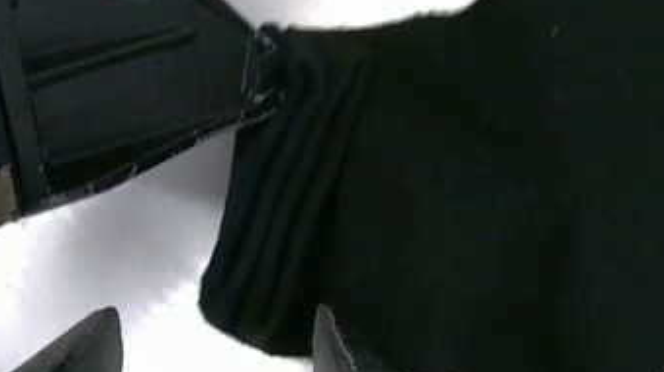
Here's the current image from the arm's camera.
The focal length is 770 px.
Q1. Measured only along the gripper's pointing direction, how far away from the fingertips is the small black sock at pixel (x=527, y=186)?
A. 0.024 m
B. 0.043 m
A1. B. 0.043 m

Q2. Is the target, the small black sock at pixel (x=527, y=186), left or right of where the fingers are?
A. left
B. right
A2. B. right

